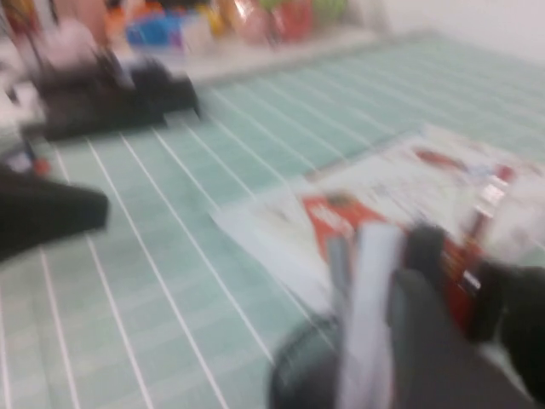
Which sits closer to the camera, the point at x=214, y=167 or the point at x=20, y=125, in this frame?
The point at x=214, y=167.

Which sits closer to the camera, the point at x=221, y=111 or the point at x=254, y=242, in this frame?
The point at x=254, y=242.

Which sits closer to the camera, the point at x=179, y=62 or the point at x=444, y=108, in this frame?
The point at x=444, y=108.

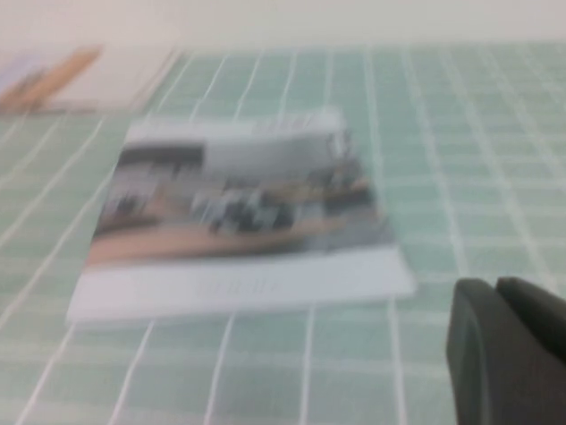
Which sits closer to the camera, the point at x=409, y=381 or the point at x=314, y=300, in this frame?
The point at x=409, y=381.

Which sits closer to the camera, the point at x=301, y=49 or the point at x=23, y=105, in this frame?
The point at x=23, y=105.

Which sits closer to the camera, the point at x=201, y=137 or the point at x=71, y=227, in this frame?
The point at x=71, y=227.

